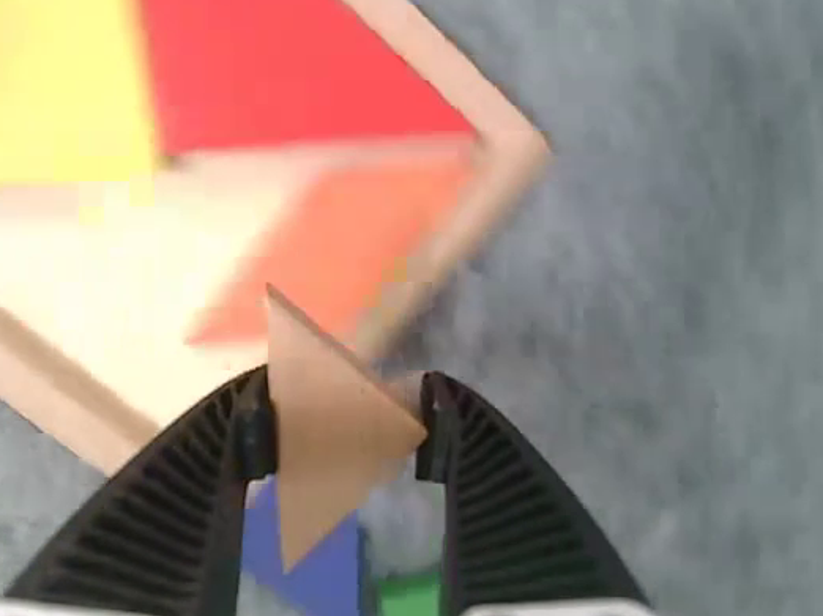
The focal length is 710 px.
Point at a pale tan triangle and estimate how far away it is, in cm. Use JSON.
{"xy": [325, 448], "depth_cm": 12.2}
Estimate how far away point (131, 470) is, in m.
0.098
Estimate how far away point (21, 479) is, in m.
0.168
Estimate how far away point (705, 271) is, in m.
0.180
